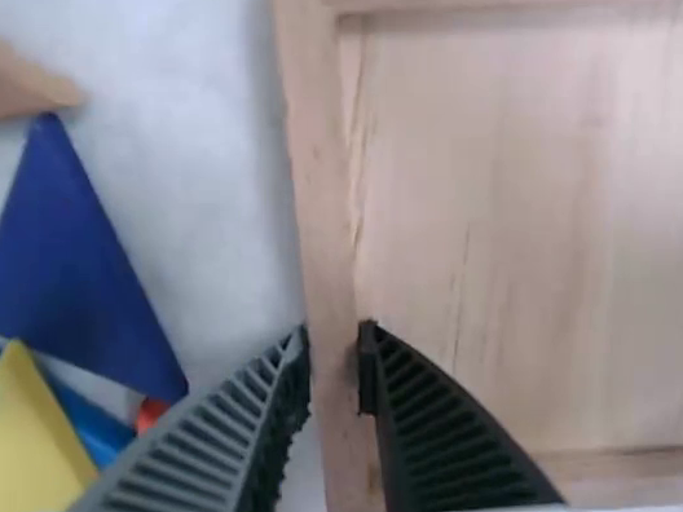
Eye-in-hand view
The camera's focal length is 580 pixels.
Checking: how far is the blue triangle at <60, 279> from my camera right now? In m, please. 0.122 m
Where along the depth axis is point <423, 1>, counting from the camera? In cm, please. 9.6 cm
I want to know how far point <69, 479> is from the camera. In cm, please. 13.7 cm
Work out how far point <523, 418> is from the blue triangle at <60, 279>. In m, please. 0.104 m
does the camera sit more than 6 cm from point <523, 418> Yes
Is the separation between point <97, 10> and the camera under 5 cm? No
